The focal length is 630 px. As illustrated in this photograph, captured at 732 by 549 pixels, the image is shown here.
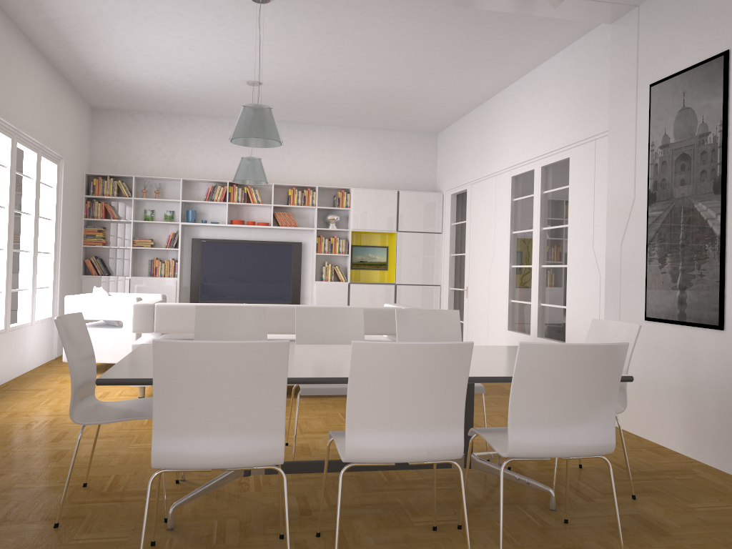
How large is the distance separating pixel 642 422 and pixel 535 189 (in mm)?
2978

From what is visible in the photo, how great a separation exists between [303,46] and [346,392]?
409 cm

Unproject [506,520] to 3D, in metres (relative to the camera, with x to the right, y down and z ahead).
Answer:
(0.68, 1.25, 3.07)

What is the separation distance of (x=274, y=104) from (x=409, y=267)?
127 inches

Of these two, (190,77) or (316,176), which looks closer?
(190,77)

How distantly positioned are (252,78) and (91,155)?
3240mm

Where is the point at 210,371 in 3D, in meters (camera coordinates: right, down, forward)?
(-0.55, 0.39, 2.23)

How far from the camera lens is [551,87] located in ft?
21.9

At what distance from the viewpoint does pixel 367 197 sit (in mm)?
9849

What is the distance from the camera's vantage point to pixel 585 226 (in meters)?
5.93

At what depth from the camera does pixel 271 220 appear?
957cm

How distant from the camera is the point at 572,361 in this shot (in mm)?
2487

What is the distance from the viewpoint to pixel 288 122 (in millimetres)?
9988

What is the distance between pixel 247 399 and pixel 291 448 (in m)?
2.04

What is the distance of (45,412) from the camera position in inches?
197

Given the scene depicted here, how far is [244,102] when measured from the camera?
29.1 feet

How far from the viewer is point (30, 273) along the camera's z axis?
6.91 metres

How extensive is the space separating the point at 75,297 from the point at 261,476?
162 inches

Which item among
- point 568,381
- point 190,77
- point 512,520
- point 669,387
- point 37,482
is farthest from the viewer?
point 190,77

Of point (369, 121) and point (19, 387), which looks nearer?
point (19, 387)

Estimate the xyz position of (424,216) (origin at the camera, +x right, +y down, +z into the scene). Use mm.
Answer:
(933, -700, 10026)

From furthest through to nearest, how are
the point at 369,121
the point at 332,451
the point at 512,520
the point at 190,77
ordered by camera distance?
the point at 369,121 → the point at 190,77 → the point at 332,451 → the point at 512,520

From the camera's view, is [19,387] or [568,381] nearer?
[568,381]
